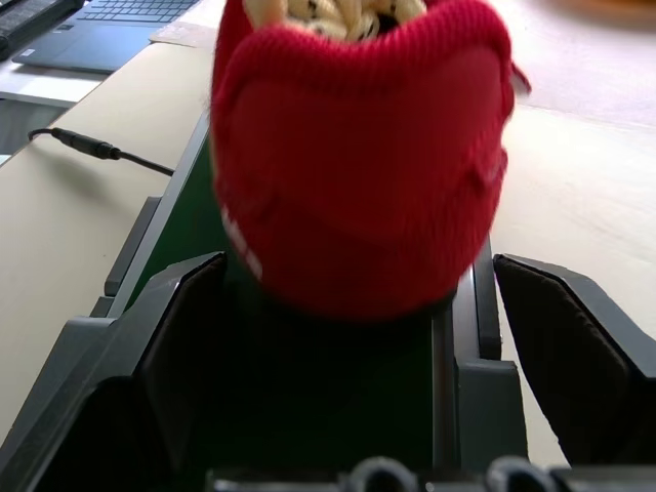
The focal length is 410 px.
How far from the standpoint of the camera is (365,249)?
0.074 m

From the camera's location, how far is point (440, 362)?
92mm

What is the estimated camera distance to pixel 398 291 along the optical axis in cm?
8.5

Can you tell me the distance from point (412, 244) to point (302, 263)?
22 millimetres

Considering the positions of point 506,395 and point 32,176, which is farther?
point 32,176

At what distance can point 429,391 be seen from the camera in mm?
89

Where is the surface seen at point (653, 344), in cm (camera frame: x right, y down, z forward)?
(5.1, 1.5, 6.2)

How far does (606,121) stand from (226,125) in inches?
9.03

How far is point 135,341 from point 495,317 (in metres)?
0.076

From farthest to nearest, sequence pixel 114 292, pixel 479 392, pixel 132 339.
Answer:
pixel 114 292 > pixel 479 392 > pixel 132 339

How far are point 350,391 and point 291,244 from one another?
36 mm

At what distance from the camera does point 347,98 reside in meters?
0.057

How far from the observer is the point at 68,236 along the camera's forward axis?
0.208 metres

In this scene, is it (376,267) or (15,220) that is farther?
(15,220)

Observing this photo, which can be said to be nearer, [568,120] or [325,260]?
[325,260]

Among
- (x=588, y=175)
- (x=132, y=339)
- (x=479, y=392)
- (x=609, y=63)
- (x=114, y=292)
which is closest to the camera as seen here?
(x=132, y=339)

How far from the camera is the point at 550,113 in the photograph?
0.744ft

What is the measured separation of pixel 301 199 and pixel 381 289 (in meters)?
0.027

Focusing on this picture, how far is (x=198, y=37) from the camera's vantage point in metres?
0.321

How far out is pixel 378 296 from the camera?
8.6 cm

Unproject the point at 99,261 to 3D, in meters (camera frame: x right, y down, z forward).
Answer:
(-0.111, 0.007, 0.196)

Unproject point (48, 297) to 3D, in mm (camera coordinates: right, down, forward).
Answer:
(-129, 23, 185)

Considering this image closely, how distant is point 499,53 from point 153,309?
0.072 metres
